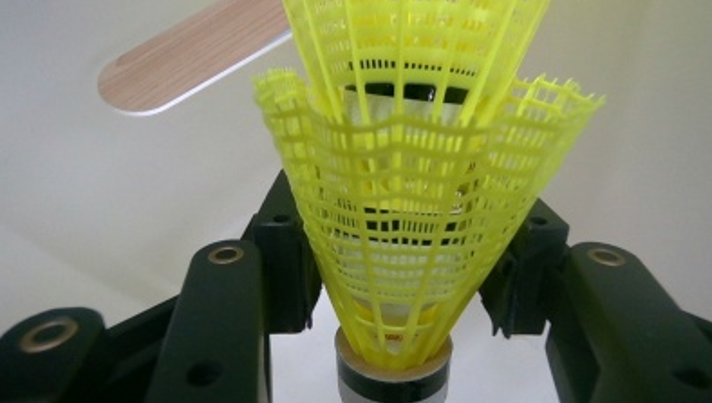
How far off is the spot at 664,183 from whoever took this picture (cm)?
19.5 centimetres
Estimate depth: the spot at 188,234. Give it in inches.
8.2 inches
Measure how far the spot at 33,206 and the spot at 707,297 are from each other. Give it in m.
0.352 metres
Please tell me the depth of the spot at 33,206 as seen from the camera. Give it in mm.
224 millimetres
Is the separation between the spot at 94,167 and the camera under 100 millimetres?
nope
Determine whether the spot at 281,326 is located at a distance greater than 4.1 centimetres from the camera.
yep
